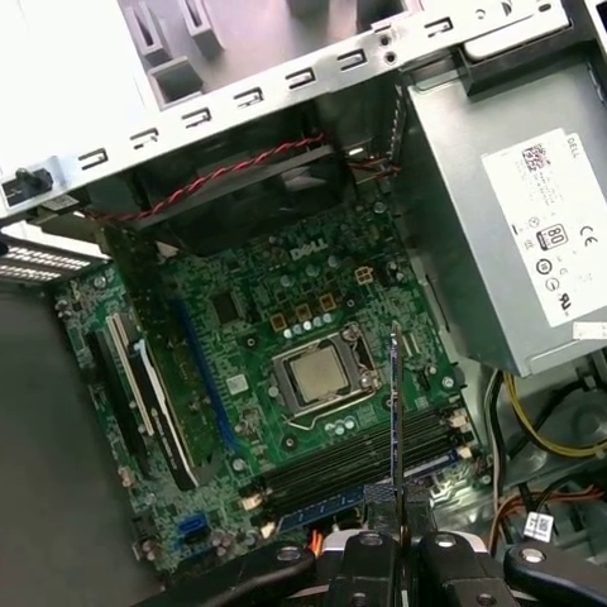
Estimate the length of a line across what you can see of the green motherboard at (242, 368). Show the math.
Actual size ≈ 24.3 cm
Endpoints: (98, 417), (427, 307)
Size in pixels = √((427 − 98)² + (417 − 307)²) = 347 px
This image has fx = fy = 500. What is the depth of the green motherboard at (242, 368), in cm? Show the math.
Distance = focal length × actual size / size in pixels = 500 × 24.3 / 347 = 35.0 cm
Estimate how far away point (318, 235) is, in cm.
35.4
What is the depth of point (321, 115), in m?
0.22
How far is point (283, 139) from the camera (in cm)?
21.4
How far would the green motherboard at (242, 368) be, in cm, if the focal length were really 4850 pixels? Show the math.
Distance = focal length × actual size / size in pixels = 4850 × 24.3 / 347 = 339.6 cm
